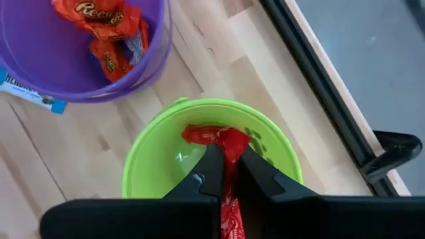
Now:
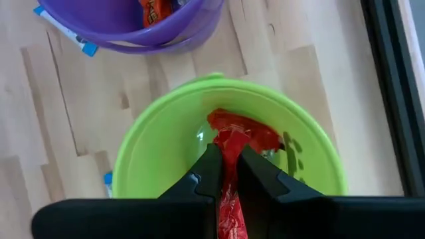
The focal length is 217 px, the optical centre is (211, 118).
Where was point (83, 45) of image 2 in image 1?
[51, 106]
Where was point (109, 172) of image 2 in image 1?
hidden
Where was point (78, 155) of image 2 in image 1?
hidden
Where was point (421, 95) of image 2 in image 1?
[330, 72]
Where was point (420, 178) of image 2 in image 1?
[350, 131]
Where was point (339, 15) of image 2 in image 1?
[257, 29]
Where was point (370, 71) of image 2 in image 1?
[292, 64]
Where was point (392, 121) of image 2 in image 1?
[319, 95]
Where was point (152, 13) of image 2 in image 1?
[110, 63]
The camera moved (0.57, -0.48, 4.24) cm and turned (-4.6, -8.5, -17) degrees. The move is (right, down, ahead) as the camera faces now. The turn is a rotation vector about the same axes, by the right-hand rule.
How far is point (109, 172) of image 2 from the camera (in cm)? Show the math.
Same point in image 1: hidden, so can't triangulate
Depth by eye ~ 26.9 cm
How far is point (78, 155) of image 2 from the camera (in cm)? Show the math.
Same point in image 1: hidden, so can't triangulate
Depth by eye ~ 27.4 cm
